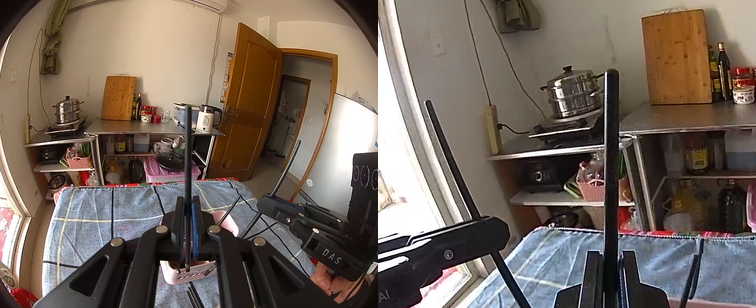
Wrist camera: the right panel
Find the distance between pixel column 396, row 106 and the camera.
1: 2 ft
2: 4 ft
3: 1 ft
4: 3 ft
2

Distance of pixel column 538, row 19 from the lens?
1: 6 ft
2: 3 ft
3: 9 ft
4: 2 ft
1

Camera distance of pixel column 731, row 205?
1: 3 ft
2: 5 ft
2

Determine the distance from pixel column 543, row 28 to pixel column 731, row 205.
4 ft

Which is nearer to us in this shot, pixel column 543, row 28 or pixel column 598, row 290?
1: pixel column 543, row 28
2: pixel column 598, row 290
2

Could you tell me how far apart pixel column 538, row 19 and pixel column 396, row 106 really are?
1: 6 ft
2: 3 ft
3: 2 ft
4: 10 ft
2

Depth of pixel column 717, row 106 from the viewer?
4 ft

